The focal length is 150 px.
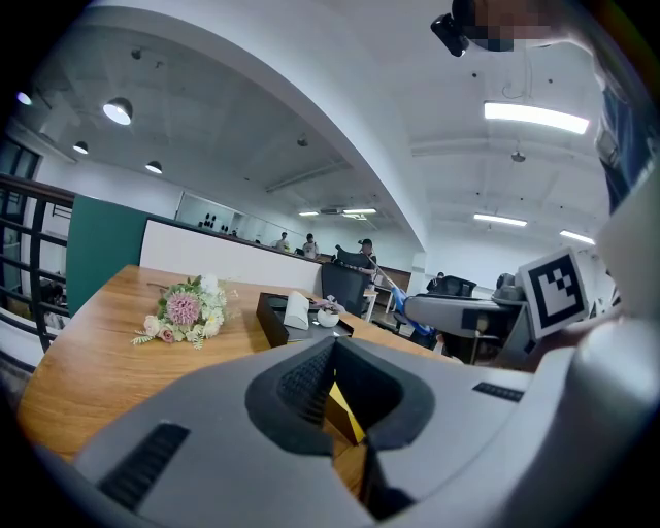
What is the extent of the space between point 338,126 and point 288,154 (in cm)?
270.5

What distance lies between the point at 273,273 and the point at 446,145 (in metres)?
3.206

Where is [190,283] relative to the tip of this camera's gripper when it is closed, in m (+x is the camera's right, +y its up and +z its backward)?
(-0.393, 0.000, -0.224)

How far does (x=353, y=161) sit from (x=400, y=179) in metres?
1.118

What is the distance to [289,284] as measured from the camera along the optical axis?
1.004 m

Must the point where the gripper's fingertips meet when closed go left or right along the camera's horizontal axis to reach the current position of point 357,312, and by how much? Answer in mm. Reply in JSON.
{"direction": "right", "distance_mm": 211}

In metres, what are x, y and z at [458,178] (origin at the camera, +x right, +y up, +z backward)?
(2.598, 1.755, -2.481)

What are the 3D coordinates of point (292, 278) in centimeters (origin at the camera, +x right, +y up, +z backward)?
(-26.9, -10.3, -101.3)

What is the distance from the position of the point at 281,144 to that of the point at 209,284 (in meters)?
3.735

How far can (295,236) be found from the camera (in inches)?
216.60

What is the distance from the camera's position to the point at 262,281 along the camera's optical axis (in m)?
0.862

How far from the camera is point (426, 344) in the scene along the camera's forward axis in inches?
42.22

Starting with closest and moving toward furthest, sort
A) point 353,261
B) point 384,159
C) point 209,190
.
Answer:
point 353,261, point 384,159, point 209,190

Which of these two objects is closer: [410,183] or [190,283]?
[190,283]

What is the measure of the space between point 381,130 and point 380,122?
0.382 feet

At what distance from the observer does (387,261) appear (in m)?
4.926

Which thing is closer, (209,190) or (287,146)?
(287,146)

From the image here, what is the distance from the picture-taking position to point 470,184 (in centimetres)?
244.4

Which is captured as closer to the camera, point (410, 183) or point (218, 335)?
point (218, 335)

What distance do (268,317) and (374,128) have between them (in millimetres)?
2193

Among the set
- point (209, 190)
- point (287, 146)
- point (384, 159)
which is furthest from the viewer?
point (209, 190)

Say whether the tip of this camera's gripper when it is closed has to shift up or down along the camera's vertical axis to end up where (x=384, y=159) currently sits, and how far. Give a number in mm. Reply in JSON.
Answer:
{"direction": "up", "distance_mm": 1398}

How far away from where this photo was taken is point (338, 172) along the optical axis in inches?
137.75

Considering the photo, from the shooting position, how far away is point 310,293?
1061 millimetres

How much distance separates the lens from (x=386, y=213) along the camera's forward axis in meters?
4.565

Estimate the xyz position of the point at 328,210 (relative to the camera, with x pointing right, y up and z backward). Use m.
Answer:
(-0.154, 1.831, -5.259)

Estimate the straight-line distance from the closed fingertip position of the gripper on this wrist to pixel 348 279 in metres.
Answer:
1.207
